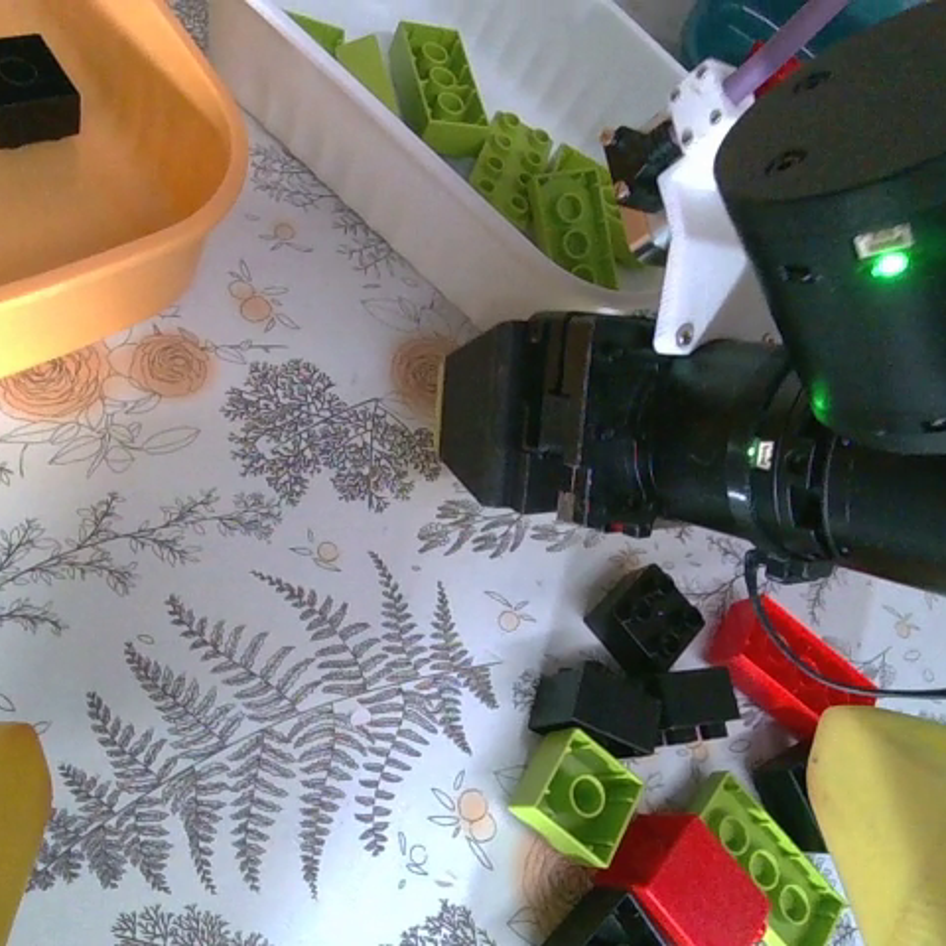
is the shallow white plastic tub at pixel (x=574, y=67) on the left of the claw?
No.
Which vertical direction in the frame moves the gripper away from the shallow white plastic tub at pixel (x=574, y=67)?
down
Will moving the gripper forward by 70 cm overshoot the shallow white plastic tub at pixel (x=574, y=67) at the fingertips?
Yes.
